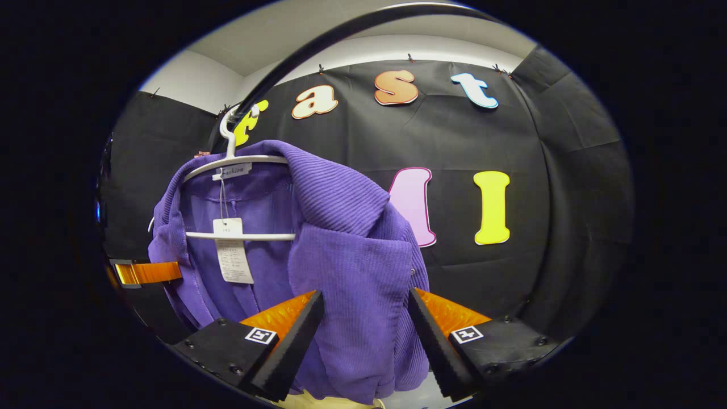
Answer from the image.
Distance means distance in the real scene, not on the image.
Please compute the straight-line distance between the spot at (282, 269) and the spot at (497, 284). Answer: Approximately 660mm.
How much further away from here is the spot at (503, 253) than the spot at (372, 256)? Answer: The spot at (503, 253) sits 331mm further back.
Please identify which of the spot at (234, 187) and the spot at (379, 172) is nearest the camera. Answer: That would be the spot at (234, 187).
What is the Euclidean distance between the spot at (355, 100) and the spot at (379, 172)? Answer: I get 389mm.
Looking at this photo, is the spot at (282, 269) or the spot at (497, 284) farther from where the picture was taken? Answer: The spot at (497, 284).
